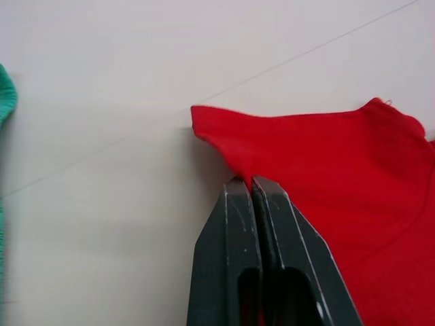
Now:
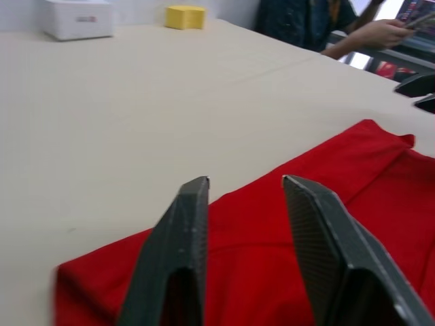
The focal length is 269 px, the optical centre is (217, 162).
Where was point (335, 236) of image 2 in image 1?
on the gripper
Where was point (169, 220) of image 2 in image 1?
on the gripper
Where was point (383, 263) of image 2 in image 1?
on the gripper
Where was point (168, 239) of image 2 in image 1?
on the gripper
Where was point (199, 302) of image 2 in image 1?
on the gripper
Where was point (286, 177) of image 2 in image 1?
on the gripper
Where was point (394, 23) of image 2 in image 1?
out of view
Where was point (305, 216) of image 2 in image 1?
on the gripper
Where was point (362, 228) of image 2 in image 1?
on the gripper
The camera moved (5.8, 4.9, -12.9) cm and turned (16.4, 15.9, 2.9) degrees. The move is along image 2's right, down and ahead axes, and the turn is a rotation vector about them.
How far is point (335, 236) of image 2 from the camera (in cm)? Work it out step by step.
Match in image 1: it moves with the camera, so can't triangulate
Depth by eye: about 6.1 cm
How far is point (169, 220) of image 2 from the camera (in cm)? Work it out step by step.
Match in image 1: it moves with the camera, so can't triangulate
Depth by eye: about 7.0 cm
